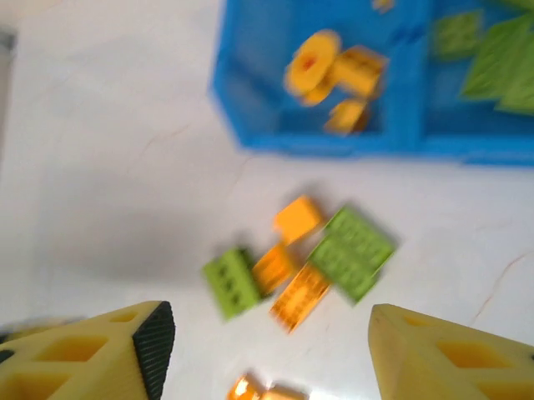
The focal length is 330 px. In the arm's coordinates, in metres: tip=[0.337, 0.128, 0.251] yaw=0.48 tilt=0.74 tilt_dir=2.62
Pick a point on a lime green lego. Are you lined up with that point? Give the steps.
Lime green lego: at (490, 75)
Spot straight below the gripper: (381, 269)
Gap right in the picture: about 0.095 m
Gap up in the picture: about 0.161 m
Picture right, in the arm's axes = (cos(yaw), sin(yaw)) = (cos(0.48), sin(0.48)) = (0.887, 0.462)
Picture up, in the arm's axes = (-sin(yaw), cos(yaw)) = (-0.462, 0.887)
Move = gap right * picture right + gap up * picture up = 0.095 * (0.887, 0.462) + 0.161 * (-0.462, 0.887) = (0.010, 0.187) m
Target = tip + move = (0.337, 0.128) + (0.010, 0.187) = (0.347, 0.315) m
Length of the move = sqrt(0.010^2 + 0.187^2) = 0.187 m
Lined up (within 0.02 m)? 0.187 >= 0.02, so no
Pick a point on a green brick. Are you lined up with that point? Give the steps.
Green brick: at (229, 275)
Spot straight below the gripper: (381, 269)
Gap right in the picture: about -0.148 m
Gap up in the picture: about -0.010 m
Picture right, in the arm's axes = (cos(yaw), sin(yaw)) = (cos(0.48), sin(0.48)) = (0.887, 0.462)
Picture up, in the arm's axes = (-sin(yaw), cos(yaw)) = (-0.462, 0.887)
Move = gap right * picture right + gap up * picture up = -0.148 * (0.887, 0.462) + (-0.010) * (-0.462, 0.887) = (-0.127, -0.077) m
Target = tip + move = (0.337, 0.128) + (-0.127, -0.077) = (0.210, 0.051) m
Length of the move = sqrt((-0.127)^2 + (-0.077)^2) = 0.149 m
Lined up (within 0.02 m)? 0.149 >= 0.02, so no
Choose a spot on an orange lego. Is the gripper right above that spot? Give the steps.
Orange lego: at (306, 289)
Spot straight below the gripper: (381, 269)
Gap right in the picture: about -0.068 m
Gap up in the picture: about -0.021 m
Picture right, in the arm's axes = (cos(yaw), sin(yaw)) = (cos(0.48), sin(0.48)) = (0.887, 0.462)
Picture up, in the arm's axes = (-sin(yaw), cos(yaw)) = (-0.462, 0.887)
Move = gap right * picture right + gap up * picture up = -0.068 * (0.887, 0.462) + (-0.021) * (-0.462, 0.887) = (-0.051, -0.050) m
Target = tip + move = (0.337, 0.128) + (-0.051, -0.050) = (0.286, 0.078) m
Length of the move = sqrt((-0.051)^2 + (-0.050)^2) = 0.071 m
Lined up (within 0.02 m)? 0.071 >= 0.02, so no
